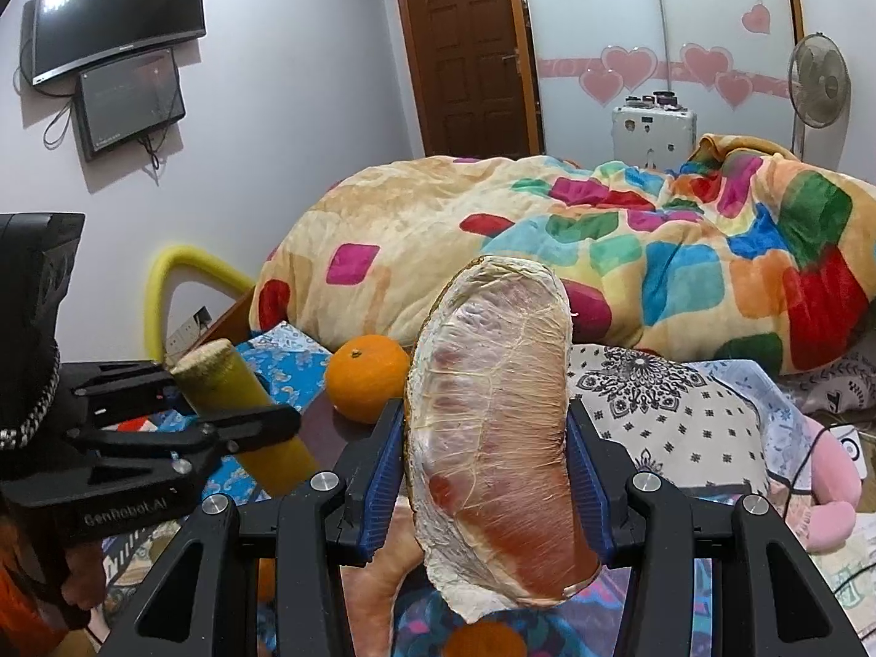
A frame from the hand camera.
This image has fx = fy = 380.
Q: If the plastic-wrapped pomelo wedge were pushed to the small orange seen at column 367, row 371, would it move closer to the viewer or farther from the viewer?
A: farther
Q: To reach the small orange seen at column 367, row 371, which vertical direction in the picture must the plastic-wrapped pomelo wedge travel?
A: up
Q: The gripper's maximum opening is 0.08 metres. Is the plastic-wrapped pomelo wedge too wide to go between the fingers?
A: no
